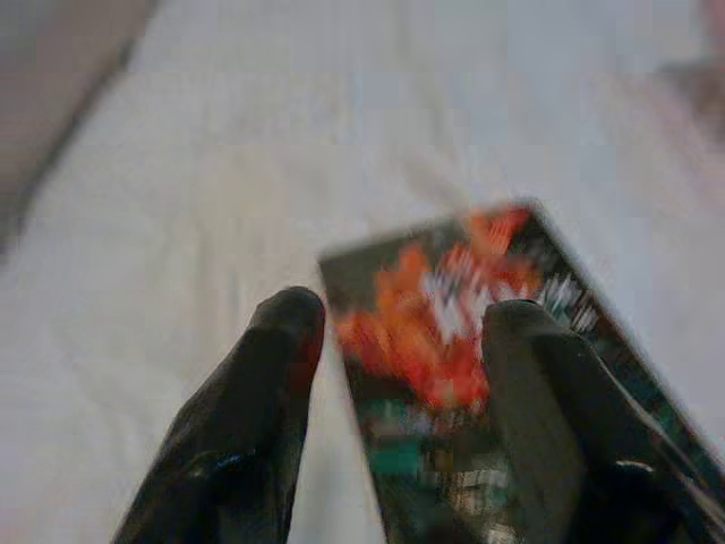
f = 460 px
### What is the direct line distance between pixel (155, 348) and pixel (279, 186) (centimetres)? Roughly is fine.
15 centimetres

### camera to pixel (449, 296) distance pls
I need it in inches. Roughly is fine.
11 inches

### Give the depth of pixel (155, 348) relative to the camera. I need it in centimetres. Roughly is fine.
26 centimetres

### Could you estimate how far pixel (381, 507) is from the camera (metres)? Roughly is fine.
0.20 metres

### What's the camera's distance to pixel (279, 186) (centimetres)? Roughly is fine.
35 centimetres

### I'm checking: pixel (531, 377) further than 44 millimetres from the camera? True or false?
True

